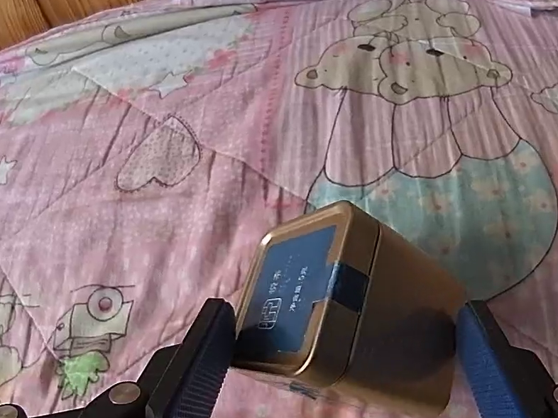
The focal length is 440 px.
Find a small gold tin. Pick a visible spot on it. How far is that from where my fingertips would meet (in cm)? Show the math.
Where the fingertips would meet: at (343, 315), depth ≈ 12.9 cm
Small gold tin: at (347, 311), depth ≈ 10.0 cm
Forward = object depth − fingertip depth = 10.0 − 12.9 = -2.9 cm
Right of the fingertips ≈ 0.1 cm
Down from the fingertips ≈ -0.9 cm
Total distance = √(forward² + right² + down²) = √((-2.9)² + 0.1² + (-0.9)²) = 3.0 cm
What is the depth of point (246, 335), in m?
0.109
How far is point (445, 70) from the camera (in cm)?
23.0
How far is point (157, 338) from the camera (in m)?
0.157
